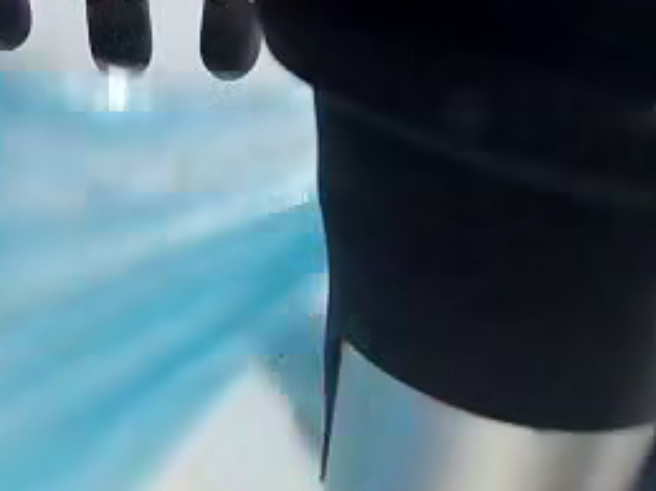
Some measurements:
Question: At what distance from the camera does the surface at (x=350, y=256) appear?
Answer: 6.9 centimeters

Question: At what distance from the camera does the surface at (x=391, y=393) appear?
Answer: 7.6 centimeters

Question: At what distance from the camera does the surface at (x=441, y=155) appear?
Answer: 5.8 centimeters

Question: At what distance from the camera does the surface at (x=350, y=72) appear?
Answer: 6.0 centimeters

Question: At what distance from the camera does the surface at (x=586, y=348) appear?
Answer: 6.7 centimeters

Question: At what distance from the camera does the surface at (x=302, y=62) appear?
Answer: 6.8 centimeters

